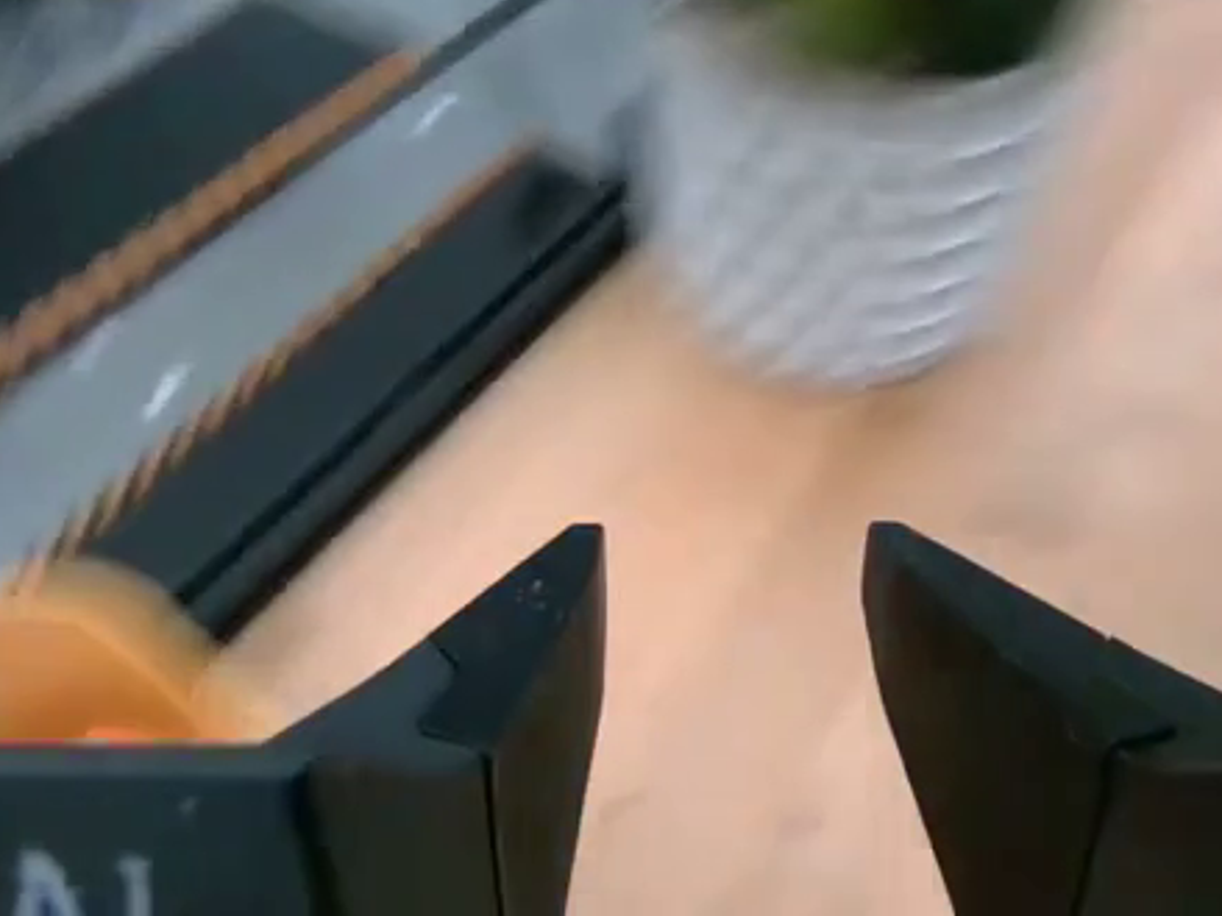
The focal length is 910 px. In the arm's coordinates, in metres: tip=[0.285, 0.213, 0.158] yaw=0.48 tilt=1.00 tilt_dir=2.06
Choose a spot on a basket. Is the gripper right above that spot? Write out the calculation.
Basket: at (18, 666)
Where the gripper would land: (704, 857)
Gap right in the image ≈ -0.155 m
Gap up in the image ≈ 0.027 m
Image right, in the arm's axes = (cos(yaw), sin(yaw)) = (cos(0.48), sin(0.48)) = (0.887, 0.462)
Image up, in the arm's axes = (-sin(yaw), cos(yaw)) = (-0.462, 0.887)
Move = gap right × image right + gap up × image up = -0.155 × (0.887, 0.462) + 0.027 × (-0.462, 0.887) = (-0.150, -0.048) m
Goal = tip + move = (0.285, 0.213) + (-0.150, -0.048) = (0.135, 0.165) m
Length of the move = √((-0.150)² + (-0.048)²) = 0.157 m
Lined up (within 0.02 m)? 0.157 ≥ 0.02, so no
